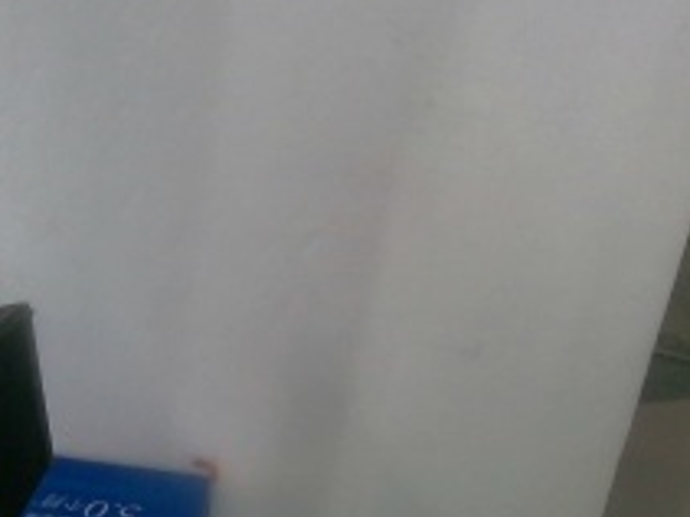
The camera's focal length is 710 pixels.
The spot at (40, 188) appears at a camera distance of 0.22 meters.
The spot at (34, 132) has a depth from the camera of 0.22 meters.
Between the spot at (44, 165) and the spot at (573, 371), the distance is 0.19 meters.
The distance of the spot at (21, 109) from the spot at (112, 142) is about 0.03 meters.
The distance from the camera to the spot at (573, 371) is 0.24 meters.
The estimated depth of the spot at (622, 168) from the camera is 0.22 meters.
